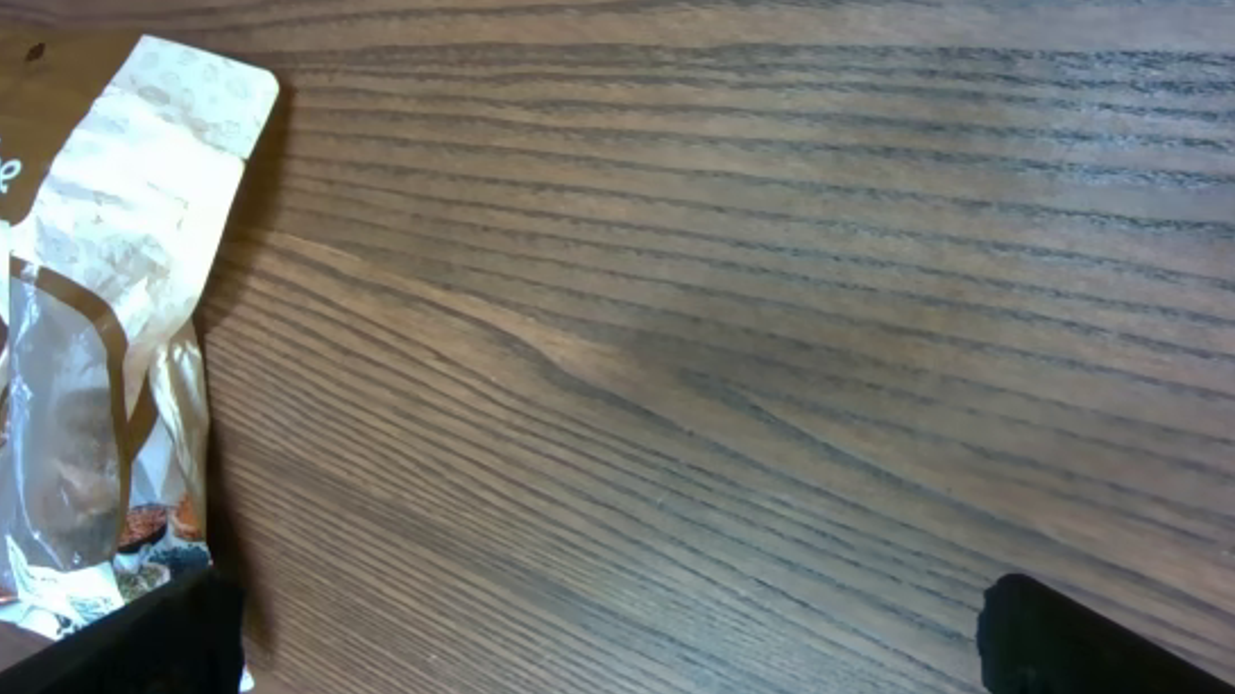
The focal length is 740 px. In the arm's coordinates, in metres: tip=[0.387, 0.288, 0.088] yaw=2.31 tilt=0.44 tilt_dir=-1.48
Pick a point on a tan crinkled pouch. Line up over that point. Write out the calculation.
Tan crinkled pouch: pixel (89, 128)
Going straight down, the gripper lands at: (766, 421)
Error right in the image ≈ -0.185 m
Error up in the image ≈ 0.074 m
Image right, in the arm's axes = (cos(yaw), sin(yaw)) = (cos(2.31), sin(2.31)) = (-0.674, 0.739)
Image up, in the arm's axes = (-sin(yaw), cos(yaw)) = (-0.739, -0.674)
Move = error right × image right + error up × image up = -0.185 × (-0.674, 0.739) + 0.074 × (-0.739, -0.674) = (0.070, -0.187) m
Goal = tip + move = (0.387, 0.288) + (0.070, -0.187) = (0.457, 0.101) m
Distance to move = √(0.070² + (-0.187)²) = 0.200 m
Already lined up (within 0.02 m)? 0.200 ≥ 0.02, so no
